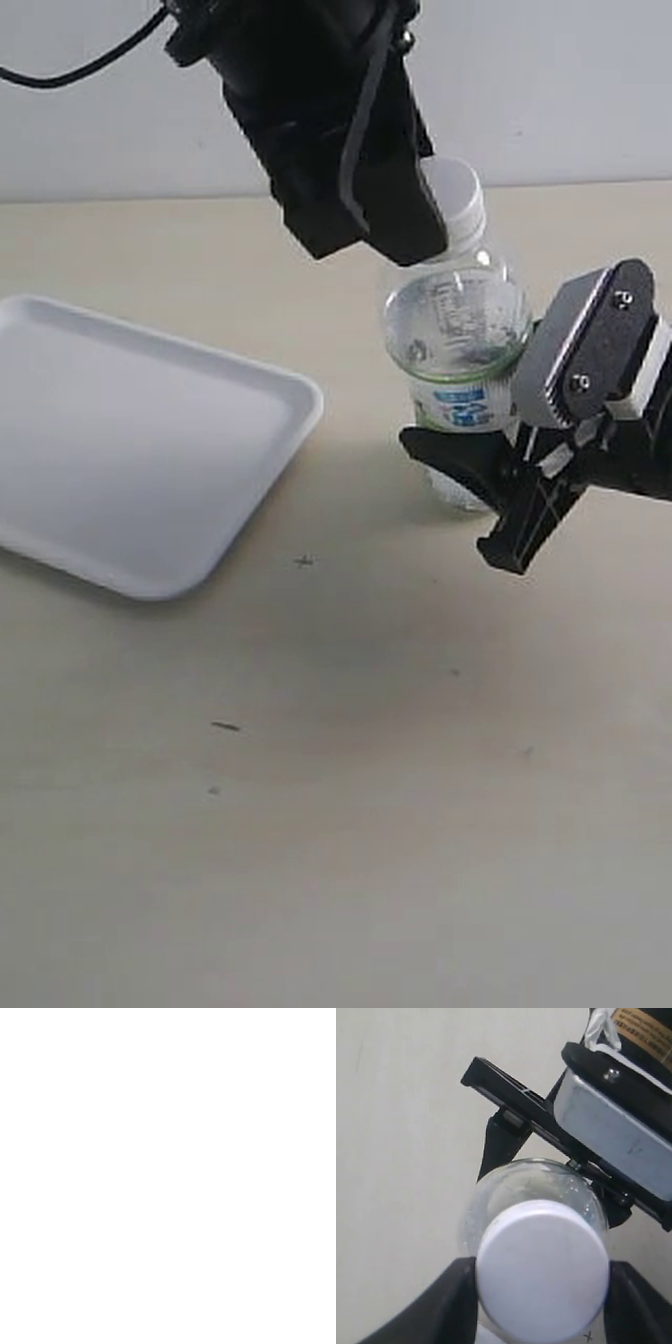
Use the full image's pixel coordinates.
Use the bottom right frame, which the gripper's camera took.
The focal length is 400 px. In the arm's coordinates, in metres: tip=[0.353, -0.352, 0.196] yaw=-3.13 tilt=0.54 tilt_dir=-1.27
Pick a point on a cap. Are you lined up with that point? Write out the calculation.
Cap: at (543, 1272)
Where the gripper would land: (586, 1260)
Gap right in the image ≈ 0.001 m
Gap up in the image ≈ 0.005 m (measured in the arm's xy plane; from this camera angle, the point appears below the landing spot)
Image right, in the arm's axes = (cos(yaw), sin(yaw)) = (cos(-3.13), sin(-3.13)) = (-1.000, -0.012)
Image up, in the arm's axes = (-sin(yaw), cos(yaw)) = (0.012, -1.000)
Move = gap right * image right + gap up * image up = 0.001 * (-1.000, -0.012) + 0.005 * (0.012, -1.000) = (-0.001, -0.005) m
New position = tip + move = (0.353, -0.352) + (-0.001, -0.005) = (0.352, -0.357) m
Length of the move = sqrt((-0.001)^2 + (-0.005)^2) = 0.005 m
Lined up (within 0.02 m)? 0.005 < 0.02, so yes
